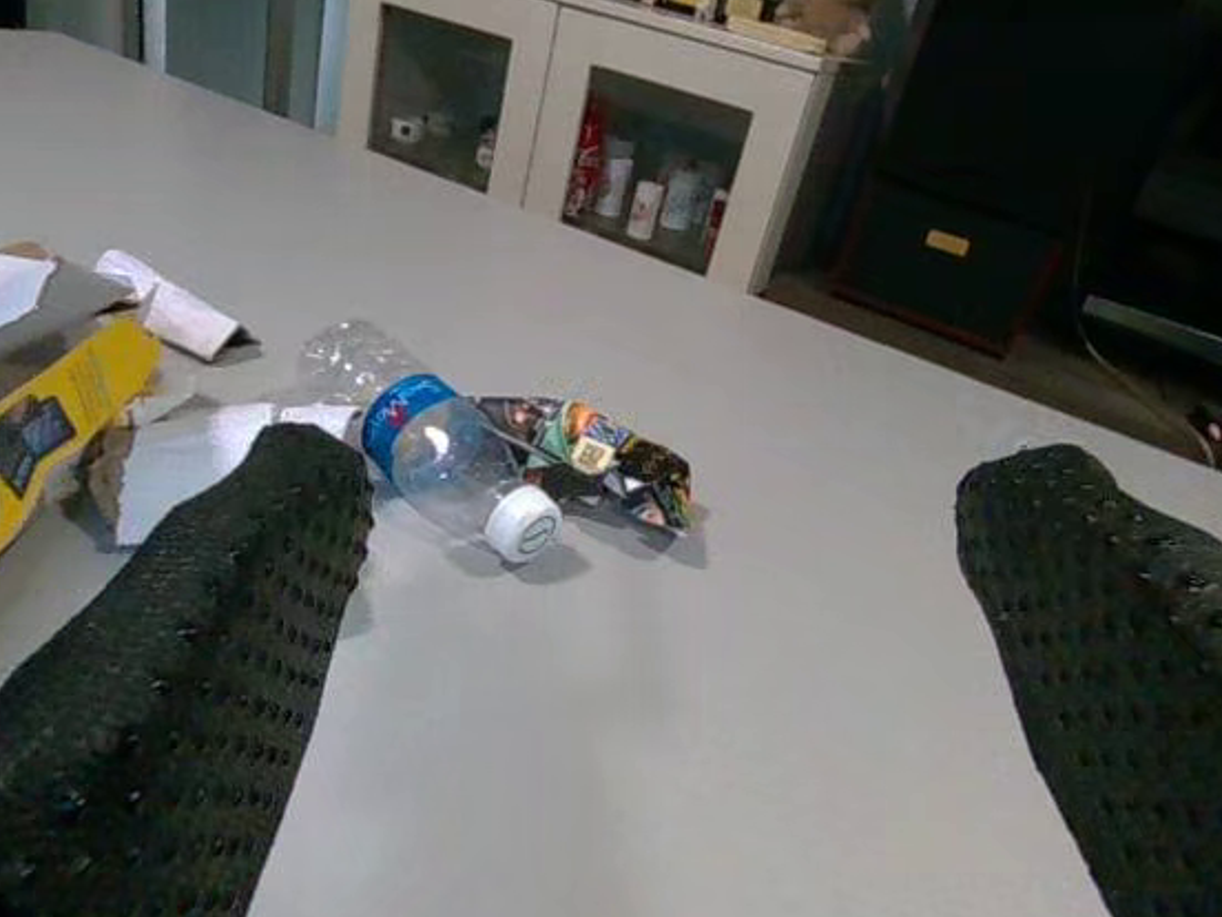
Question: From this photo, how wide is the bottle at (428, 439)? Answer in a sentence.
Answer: The true width of the bottle at (428, 439) is 4.4 cm.

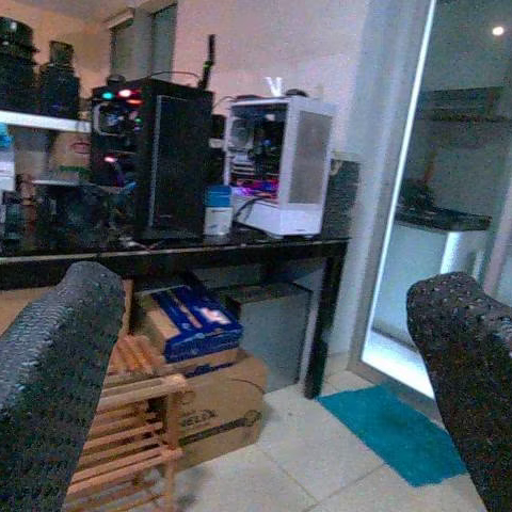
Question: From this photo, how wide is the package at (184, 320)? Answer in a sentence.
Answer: The true width of the package at (184, 320) is 26.7 cm.

